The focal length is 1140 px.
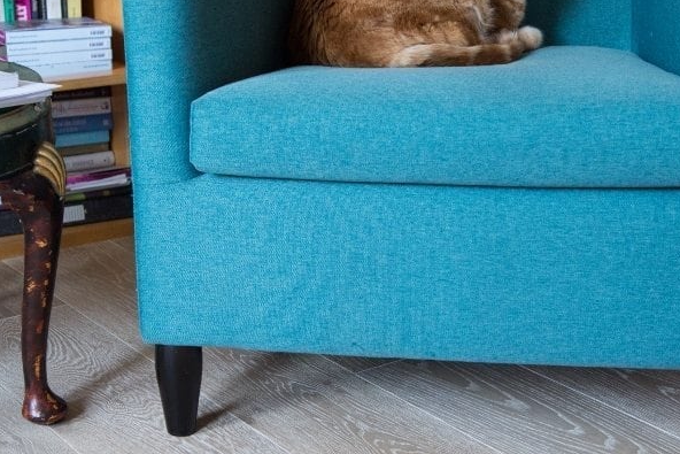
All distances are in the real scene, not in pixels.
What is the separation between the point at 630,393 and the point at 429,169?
22.7 inches

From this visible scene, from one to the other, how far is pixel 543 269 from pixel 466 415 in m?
0.32

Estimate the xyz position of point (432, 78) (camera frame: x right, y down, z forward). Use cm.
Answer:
(12, -20, 152)

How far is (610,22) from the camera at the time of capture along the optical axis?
80.9 inches

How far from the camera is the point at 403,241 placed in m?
1.47

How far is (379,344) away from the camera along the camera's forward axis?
1521 mm

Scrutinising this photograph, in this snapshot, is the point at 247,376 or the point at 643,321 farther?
the point at 247,376

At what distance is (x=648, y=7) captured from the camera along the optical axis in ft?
6.12

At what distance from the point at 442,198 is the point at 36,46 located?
1.11 meters

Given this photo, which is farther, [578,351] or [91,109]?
[91,109]

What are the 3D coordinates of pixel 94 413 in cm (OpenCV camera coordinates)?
(-36, 27, 167)

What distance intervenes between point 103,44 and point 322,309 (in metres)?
1.04

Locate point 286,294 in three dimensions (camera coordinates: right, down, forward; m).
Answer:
(-0.07, 0.09, 1.50)

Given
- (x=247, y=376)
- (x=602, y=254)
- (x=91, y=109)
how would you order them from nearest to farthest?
(x=602, y=254), (x=247, y=376), (x=91, y=109)

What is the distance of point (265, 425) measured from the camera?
5.39 feet

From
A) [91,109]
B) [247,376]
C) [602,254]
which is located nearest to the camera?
[602,254]

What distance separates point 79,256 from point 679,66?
1.26 meters

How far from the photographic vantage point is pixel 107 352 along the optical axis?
6.18ft

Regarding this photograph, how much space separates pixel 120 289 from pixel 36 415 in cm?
57

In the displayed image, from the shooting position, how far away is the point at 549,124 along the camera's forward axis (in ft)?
4.53

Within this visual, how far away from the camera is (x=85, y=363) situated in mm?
1838

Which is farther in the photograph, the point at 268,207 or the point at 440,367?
the point at 440,367

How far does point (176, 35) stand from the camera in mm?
1437
